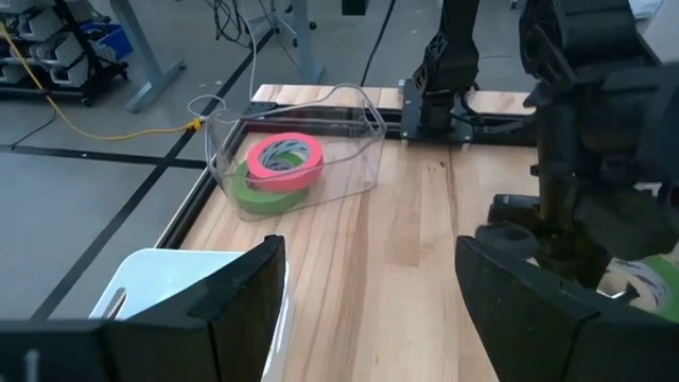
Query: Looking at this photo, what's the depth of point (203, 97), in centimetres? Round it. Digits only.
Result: 248
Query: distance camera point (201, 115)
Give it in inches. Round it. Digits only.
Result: 92
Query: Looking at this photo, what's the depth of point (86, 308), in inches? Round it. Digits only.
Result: 54
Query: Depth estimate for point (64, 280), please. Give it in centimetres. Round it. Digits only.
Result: 147
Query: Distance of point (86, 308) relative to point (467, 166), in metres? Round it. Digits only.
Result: 1.55
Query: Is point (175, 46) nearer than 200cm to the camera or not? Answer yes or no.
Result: No
